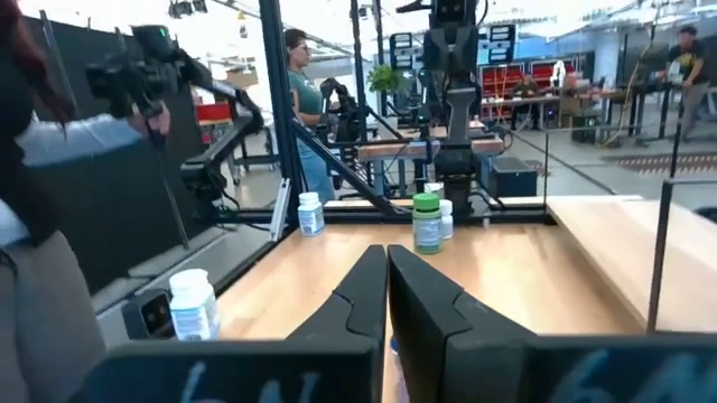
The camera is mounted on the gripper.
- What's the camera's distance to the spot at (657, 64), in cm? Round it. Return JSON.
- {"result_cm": 410}
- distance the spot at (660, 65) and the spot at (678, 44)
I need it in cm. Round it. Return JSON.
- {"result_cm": 24}
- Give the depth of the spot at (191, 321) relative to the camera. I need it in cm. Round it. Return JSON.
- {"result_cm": 41}
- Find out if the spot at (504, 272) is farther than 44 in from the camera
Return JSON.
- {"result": false}
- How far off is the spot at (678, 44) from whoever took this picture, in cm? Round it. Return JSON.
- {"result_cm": 398}
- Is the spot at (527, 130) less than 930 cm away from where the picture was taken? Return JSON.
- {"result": true}
